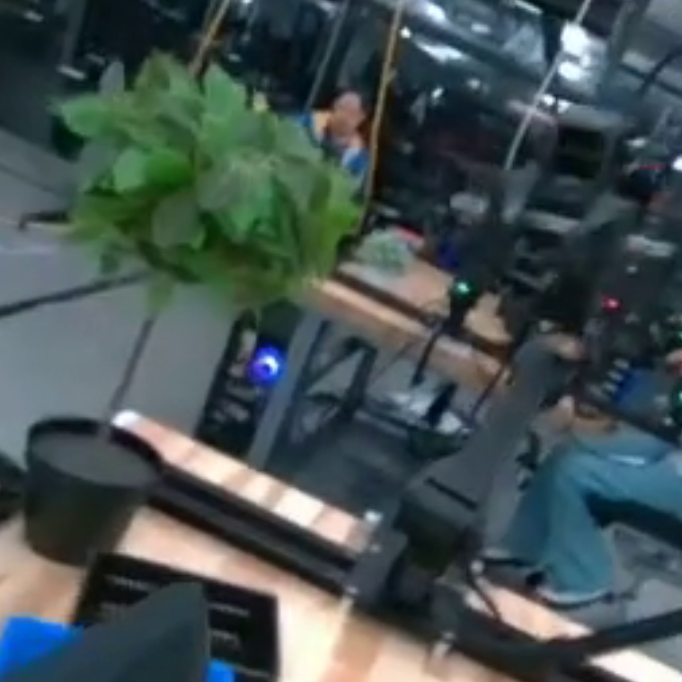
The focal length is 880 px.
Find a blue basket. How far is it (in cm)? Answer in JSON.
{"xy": [22, 632], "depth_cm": 57.4}
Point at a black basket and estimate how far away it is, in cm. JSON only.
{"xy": [125, 580], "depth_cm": 71.7}
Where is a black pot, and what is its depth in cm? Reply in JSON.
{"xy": [95, 470], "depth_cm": 73.6}
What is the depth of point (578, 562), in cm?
252.2
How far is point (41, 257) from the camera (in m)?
4.044
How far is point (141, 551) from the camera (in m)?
0.831
